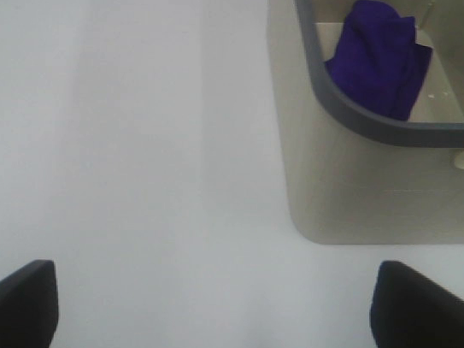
Your fingertips get to the folded purple towel @ <378, 56> if you move the hand 18.1 cm to the right, 3.3 cm up and 37.1 cm forward.
